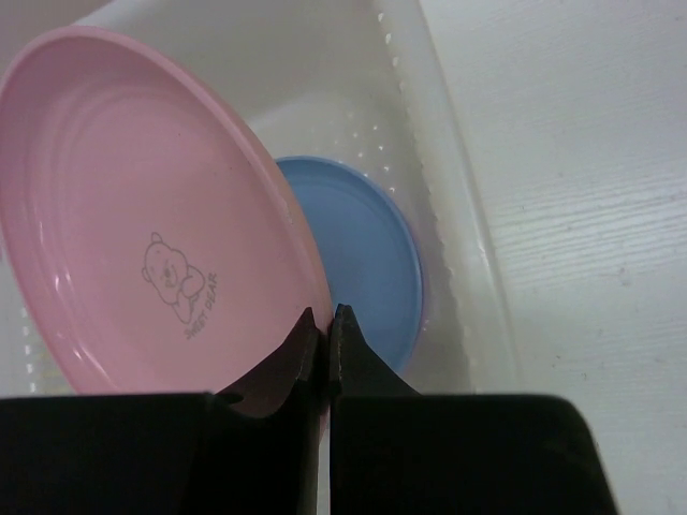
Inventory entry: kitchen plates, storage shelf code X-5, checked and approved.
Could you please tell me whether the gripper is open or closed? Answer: The gripper is closed on the rim of the pink plate.
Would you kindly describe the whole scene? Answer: A black gripper holds a tilted pink plate printed with a small bear drawing. Behind it, a blue plate sits in a whitish plastic bin with small holes. A pale surface is visible to the right of the bin.
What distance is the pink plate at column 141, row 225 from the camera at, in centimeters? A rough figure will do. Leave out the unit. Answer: 19
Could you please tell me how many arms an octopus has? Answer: Eight arms
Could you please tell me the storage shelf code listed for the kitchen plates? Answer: The storage shelf code listed is X-5.
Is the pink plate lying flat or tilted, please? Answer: Tilted
